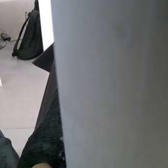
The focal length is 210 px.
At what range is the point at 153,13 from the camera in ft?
0.133

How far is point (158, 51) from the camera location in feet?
0.142

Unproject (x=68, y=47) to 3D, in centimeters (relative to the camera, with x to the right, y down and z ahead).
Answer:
(-0.4, -0.9, 5.2)

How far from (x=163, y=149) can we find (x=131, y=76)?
2.2 cm

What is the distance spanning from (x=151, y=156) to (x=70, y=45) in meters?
0.036

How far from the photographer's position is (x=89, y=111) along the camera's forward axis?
5.6 cm

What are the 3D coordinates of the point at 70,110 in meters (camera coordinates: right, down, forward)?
(-0.004, 0.008, 0.061)

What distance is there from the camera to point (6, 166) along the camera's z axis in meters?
0.164

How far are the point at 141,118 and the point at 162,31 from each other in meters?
0.022

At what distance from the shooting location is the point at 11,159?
16.8cm

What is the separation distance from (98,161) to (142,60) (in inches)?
1.29

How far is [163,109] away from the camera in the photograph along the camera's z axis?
49 millimetres

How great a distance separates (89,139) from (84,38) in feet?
0.093

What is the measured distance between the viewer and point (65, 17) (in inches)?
1.95

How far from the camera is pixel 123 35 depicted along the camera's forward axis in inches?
1.74

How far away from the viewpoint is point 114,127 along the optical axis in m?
0.055

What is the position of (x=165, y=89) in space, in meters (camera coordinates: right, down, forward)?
(0.018, 0.001, 0.047)
